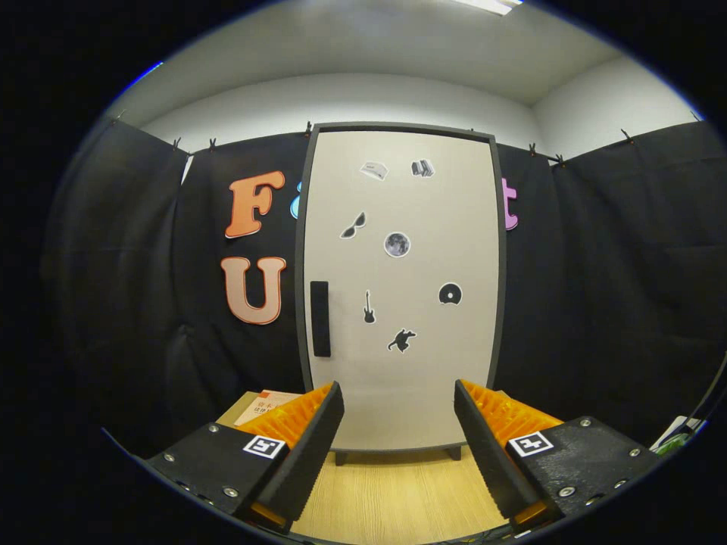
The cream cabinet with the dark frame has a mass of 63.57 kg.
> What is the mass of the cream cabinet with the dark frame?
63.57 kg
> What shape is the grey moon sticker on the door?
Round
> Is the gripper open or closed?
Open
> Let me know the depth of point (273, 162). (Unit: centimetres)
About 97 centimeters.
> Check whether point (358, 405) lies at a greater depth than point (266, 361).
No.
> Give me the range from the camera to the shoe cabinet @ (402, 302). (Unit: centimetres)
About 42 centimeters.
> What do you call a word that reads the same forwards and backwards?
A palindrome
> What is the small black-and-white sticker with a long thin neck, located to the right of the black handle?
It is a sticker of an electric guitar.
